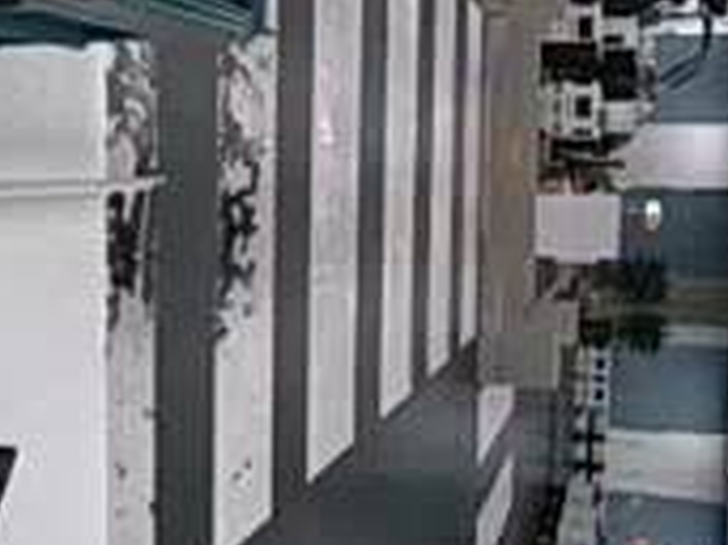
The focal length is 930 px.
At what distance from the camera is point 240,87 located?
2.557 m

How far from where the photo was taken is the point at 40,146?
21.19 inches

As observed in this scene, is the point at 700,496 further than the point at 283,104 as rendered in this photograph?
Yes

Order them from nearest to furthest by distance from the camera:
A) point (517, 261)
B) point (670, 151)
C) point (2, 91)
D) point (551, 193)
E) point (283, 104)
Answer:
1. point (2, 91)
2. point (283, 104)
3. point (517, 261)
4. point (551, 193)
5. point (670, 151)

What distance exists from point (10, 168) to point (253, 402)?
229.6 centimetres

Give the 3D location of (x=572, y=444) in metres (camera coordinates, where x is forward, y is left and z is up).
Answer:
(14.315, -3.161, -2.616)

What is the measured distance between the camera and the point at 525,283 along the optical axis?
7587mm

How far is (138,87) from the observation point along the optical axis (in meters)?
2.029

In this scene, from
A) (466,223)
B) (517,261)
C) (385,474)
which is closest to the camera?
(385,474)

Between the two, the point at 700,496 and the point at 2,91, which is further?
the point at 700,496

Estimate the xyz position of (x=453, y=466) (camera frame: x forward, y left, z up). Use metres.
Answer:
(5.844, -0.550, -1.202)

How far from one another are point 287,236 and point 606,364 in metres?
11.965

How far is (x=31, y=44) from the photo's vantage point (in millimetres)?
523

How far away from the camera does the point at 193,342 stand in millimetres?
2357

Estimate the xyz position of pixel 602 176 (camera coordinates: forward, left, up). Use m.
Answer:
(9.814, -2.512, 1.024)

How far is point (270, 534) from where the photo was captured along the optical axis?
2946mm

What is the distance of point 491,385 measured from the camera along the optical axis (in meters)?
7.213

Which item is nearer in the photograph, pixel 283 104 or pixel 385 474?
pixel 283 104

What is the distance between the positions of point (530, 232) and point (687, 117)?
716.2 centimetres

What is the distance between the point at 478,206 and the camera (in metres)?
6.363

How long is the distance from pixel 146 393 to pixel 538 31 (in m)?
6.624

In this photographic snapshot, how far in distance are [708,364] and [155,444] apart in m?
12.896

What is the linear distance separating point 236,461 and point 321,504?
842 millimetres
